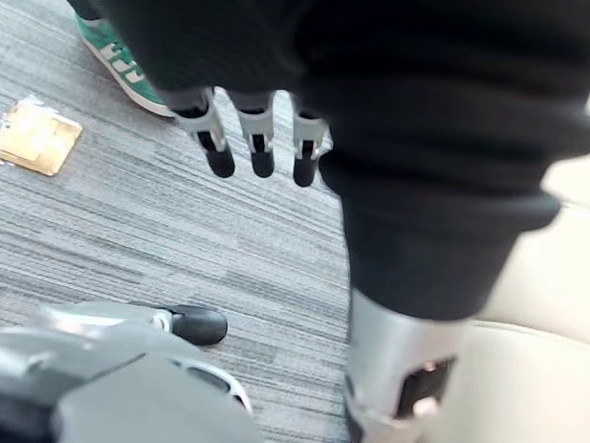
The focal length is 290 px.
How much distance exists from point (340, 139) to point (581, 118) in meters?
0.05

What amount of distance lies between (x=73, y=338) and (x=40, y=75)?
57.5 cm

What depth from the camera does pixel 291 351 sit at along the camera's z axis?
0.57m

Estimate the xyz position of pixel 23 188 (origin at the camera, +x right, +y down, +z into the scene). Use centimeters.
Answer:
(-44.7, -5.5, 48.2)

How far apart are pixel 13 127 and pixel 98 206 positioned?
187 mm

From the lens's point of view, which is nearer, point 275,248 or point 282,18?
point 282,18

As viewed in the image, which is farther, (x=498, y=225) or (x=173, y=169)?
(x=173, y=169)

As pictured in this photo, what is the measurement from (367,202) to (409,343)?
0.153 ft

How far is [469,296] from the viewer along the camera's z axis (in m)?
0.08

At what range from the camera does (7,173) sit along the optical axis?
18.85 inches

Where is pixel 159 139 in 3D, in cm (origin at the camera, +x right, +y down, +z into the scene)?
(-26.1, -15.8, 56.3)

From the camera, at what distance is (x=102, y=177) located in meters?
0.52

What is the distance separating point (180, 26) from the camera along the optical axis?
64 mm

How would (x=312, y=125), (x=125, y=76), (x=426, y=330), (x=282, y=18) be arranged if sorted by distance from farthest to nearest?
(x=125, y=76) > (x=312, y=125) > (x=426, y=330) > (x=282, y=18)

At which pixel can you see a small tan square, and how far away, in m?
(31, 134), 0.499 m

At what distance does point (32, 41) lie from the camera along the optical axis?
1.731 ft

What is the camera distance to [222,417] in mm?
157

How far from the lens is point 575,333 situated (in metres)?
0.31
